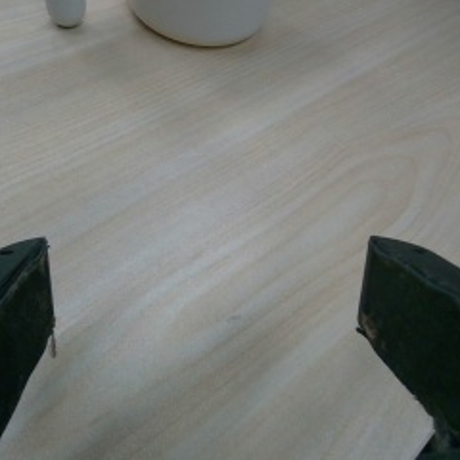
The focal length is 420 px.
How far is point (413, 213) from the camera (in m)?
0.158
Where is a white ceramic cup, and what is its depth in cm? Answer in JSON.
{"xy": [206, 23], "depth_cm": 18.3}
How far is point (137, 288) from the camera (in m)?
0.126
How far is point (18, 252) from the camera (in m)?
0.083
